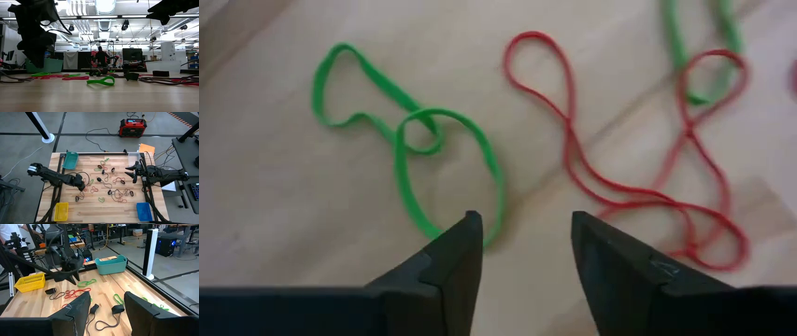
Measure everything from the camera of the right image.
- If I'm looking through this camera, how far away is the spot at [595, 193], in inches?
- about 5 inches
- The spot at [749, 264] or the spot at [219, 292]: which one is farther away from the camera?
- the spot at [749, 264]
- How much distance separates the camera from the spot at [275, 210], in inches?
- about 6 inches
- How far back from the lens is the spot at [456, 189], in inches?
- about 6 inches
- distance from camera to the spot at [299, 93], in inches?
- about 6 inches
- From the camera, how far is the spot at [457, 188], in inches?
- about 6 inches
